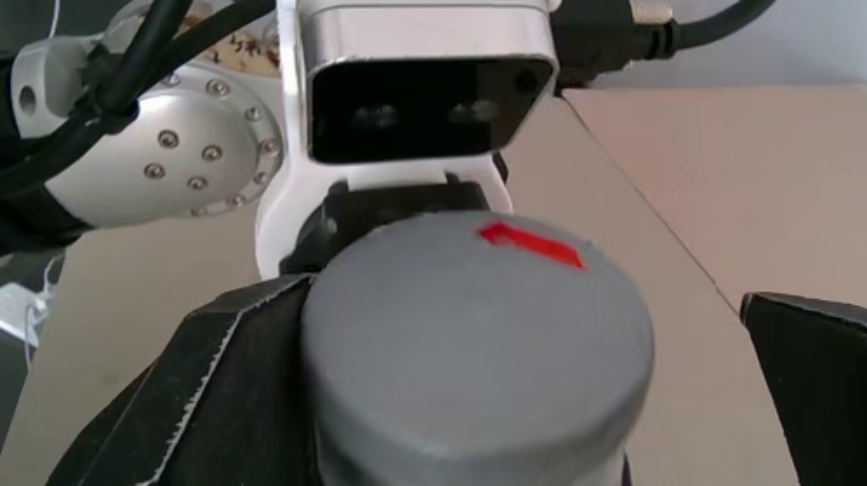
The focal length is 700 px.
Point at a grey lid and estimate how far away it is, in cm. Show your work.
Position in the image: (480, 368)
Opposite edges: (304, 356), (652, 356)
Size in the image = 652 - 304 = 348 px
True size ~ 4.3 cm
Distance from the camera = focal length * true size / size in the image = 700 * 4.3 / 348 = 8.6 cm
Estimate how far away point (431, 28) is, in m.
0.104
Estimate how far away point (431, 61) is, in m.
0.105
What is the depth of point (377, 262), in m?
0.101
